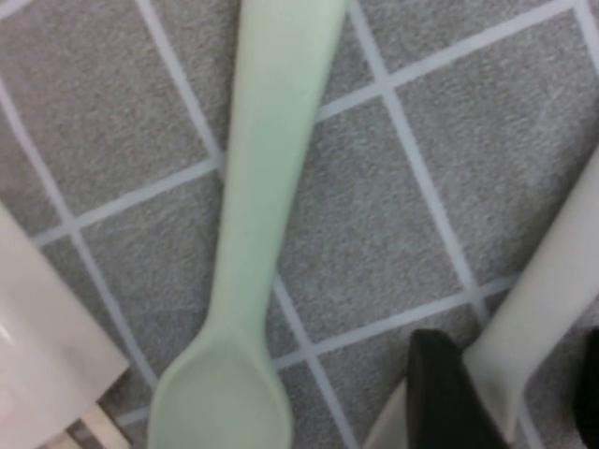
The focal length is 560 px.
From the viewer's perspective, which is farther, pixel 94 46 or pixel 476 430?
pixel 94 46

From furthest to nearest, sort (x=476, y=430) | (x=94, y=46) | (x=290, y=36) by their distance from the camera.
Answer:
(x=94, y=46), (x=290, y=36), (x=476, y=430)

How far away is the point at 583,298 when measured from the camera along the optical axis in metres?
0.11

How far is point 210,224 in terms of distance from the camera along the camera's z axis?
135mm

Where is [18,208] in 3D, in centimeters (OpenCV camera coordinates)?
(-6.9, -0.6, 14.2)

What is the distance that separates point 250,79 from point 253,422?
0.257 feet

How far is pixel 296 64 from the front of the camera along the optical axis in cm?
10.7

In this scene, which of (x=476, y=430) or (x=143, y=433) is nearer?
(x=476, y=430)

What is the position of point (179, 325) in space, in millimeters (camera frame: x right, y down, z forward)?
(-29, 24, 142)

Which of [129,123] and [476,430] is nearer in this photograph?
[476,430]

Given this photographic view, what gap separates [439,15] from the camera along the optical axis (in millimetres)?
116

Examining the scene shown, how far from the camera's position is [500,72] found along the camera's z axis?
0.12m

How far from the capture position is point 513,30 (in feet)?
0.38

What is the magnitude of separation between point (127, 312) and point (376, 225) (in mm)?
67

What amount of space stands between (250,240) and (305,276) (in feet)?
0.07

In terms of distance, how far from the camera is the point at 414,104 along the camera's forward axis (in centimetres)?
12.1

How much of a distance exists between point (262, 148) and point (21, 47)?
0.07 meters

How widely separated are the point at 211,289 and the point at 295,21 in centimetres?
5.8

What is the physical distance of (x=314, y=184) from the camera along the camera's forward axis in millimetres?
128

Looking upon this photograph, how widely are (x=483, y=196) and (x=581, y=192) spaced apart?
1.9 centimetres

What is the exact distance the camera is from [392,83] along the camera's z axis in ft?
0.40

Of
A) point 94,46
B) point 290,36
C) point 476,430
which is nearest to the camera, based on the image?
point 476,430

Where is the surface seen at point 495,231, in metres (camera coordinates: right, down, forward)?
(0.043, 0.000, 0.123)
